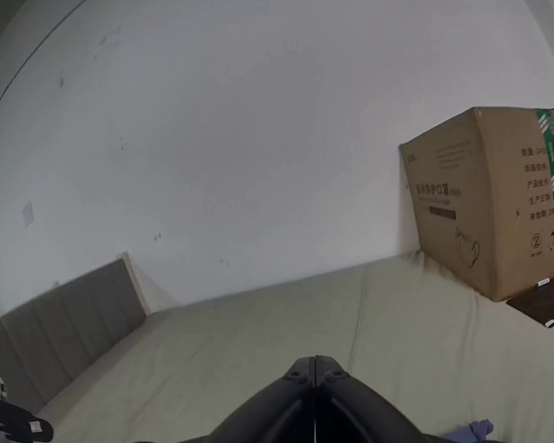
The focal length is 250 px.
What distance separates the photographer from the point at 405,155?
0.971 m

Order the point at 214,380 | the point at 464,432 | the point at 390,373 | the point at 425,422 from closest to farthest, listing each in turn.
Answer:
the point at 464,432 → the point at 425,422 → the point at 390,373 → the point at 214,380

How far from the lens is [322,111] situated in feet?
3.454

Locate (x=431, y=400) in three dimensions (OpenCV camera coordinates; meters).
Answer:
(0.242, 0.282, 0.275)

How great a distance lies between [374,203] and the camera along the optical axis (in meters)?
1.061

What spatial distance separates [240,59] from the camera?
1081 mm

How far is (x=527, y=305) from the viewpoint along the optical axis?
36.5cm

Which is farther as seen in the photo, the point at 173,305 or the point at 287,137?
the point at 173,305

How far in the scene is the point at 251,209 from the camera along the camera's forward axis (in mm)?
1152

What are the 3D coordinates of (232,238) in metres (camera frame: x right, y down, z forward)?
(-0.213, 0.078, 1.180)

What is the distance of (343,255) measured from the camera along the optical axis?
43.61 inches

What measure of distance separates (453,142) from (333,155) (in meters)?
0.566

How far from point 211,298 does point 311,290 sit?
56.1 cm

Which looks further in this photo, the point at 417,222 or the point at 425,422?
the point at 417,222

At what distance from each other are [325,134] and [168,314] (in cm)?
115.3

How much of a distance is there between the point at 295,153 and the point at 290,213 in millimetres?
272

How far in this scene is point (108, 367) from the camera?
28.07 inches

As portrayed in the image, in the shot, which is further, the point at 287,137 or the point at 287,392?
the point at 287,137

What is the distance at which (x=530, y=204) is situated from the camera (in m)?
0.400

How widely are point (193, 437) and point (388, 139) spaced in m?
1.225

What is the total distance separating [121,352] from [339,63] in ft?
5.137

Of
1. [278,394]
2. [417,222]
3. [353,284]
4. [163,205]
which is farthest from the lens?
[163,205]

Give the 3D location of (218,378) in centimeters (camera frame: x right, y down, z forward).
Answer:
(-15.7, 37.5, 52.6)
